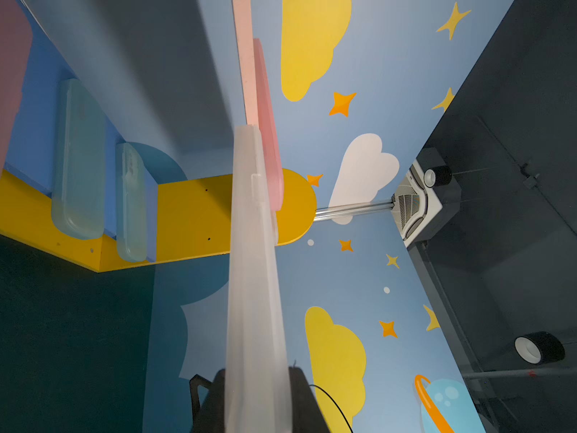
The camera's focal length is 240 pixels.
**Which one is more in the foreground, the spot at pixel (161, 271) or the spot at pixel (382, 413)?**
The spot at pixel (382, 413).

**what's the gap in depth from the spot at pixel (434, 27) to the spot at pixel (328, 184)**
343 millimetres.

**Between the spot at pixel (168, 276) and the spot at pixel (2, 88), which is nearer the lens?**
The spot at pixel (2, 88).

